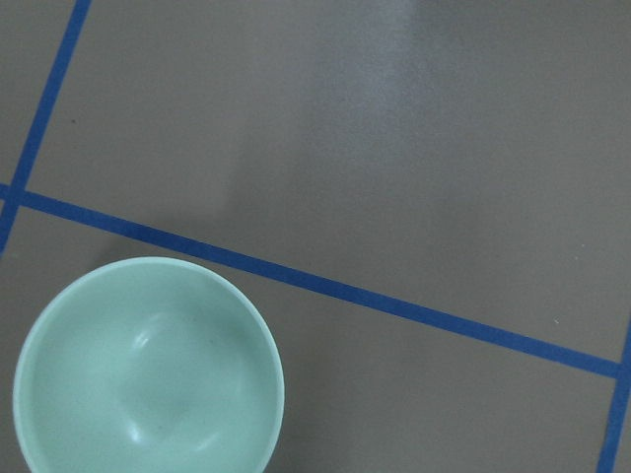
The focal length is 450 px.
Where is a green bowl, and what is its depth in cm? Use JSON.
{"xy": [150, 371], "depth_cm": 27.0}
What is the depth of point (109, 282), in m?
0.24
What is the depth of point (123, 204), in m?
0.29
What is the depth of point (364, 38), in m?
0.30
